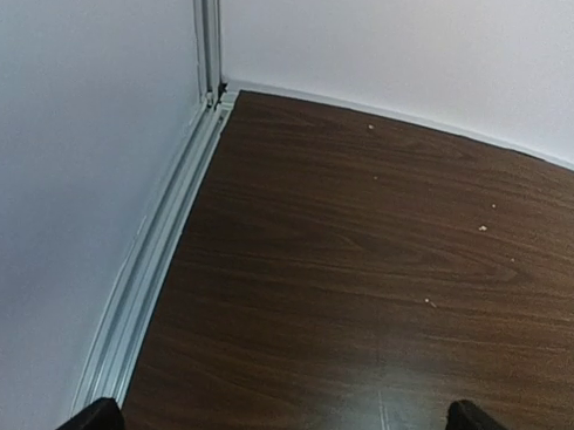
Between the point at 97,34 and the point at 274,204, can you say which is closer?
the point at 97,34

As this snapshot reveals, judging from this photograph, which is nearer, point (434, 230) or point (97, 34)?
point (97, 34)

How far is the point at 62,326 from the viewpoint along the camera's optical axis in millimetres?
294

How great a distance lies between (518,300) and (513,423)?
0.481ft

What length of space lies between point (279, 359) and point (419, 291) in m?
0.168

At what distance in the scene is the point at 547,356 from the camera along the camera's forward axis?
0.365m

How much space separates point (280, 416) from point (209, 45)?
489 millimetres

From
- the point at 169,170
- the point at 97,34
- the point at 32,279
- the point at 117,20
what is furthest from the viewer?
the point at 169,170

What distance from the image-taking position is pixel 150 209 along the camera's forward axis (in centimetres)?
45.2

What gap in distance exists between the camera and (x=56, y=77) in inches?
9.19

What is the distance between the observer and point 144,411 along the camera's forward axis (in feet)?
1.014

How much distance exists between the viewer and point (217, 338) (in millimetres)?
358

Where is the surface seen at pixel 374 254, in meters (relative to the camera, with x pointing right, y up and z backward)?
(0.097, -0.044, -0.428)

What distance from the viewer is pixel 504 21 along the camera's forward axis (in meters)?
0.435

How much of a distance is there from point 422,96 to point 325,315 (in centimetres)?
36.5

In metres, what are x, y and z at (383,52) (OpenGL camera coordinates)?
(0.137, 0.230, -0.515)

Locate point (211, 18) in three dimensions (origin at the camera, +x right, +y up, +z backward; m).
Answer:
(-0.105, 0.276, -0.500)

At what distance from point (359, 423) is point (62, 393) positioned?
0.272m

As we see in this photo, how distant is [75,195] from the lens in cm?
29.5

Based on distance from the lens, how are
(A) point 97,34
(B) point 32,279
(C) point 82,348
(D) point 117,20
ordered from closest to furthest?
(B) point 32,279, (A) point 97,34, (D) point 117,20, (C) point 82,348

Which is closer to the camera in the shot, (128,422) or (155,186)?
(128,422)

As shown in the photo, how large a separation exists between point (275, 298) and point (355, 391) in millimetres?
121

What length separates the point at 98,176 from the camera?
32.9cm
